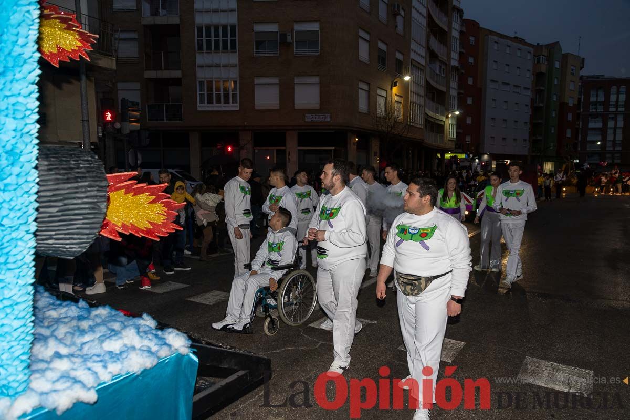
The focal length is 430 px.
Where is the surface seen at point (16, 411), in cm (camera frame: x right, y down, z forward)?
(-96, 65, 138)

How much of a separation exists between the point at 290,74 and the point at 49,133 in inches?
689

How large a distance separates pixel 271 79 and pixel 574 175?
112ft

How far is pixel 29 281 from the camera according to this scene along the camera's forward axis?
1.39 metres

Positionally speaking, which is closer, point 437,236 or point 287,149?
point 437,236

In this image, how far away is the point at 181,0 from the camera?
2736cm

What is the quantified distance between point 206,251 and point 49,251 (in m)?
9.23

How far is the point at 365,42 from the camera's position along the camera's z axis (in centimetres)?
2884

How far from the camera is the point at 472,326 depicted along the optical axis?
5961 mm

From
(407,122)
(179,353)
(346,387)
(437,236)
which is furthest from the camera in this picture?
(407,122)

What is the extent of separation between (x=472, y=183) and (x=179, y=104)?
20947mm

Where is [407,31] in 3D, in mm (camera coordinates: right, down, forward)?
(7322, -14207, 34000)

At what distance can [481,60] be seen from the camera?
199ft

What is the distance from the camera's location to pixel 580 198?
3127cm

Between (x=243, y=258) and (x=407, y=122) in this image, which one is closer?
(x=243, y=258)

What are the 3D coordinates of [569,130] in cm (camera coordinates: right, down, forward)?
(4610, -1439, 7738)

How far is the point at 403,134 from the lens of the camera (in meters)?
33.8

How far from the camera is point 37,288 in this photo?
2.50m

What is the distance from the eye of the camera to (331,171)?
4727 mm

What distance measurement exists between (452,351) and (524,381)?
0.88 metres

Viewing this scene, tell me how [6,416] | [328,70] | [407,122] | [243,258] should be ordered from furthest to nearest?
1. [407,122]
2. [328,70]
3. [243,258]
4. [6,416]

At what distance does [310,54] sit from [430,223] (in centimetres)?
2546

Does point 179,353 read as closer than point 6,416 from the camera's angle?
No
